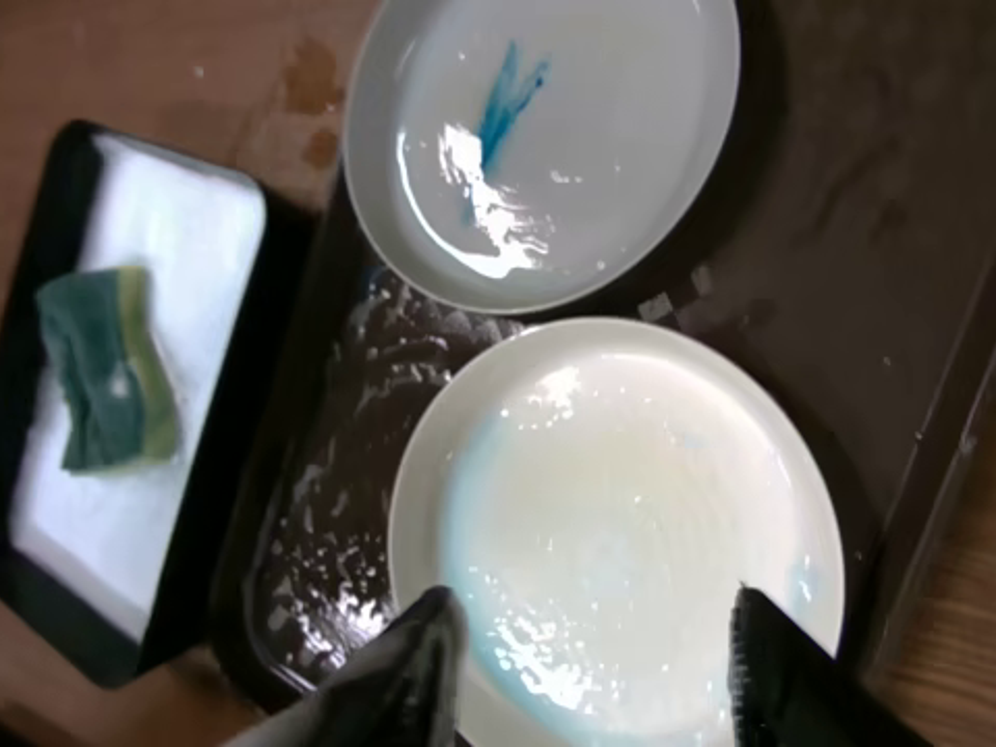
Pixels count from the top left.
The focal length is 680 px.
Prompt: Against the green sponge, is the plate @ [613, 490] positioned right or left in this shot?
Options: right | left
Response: right

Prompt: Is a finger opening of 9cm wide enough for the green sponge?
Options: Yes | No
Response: Yes

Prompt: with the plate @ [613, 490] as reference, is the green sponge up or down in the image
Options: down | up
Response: up

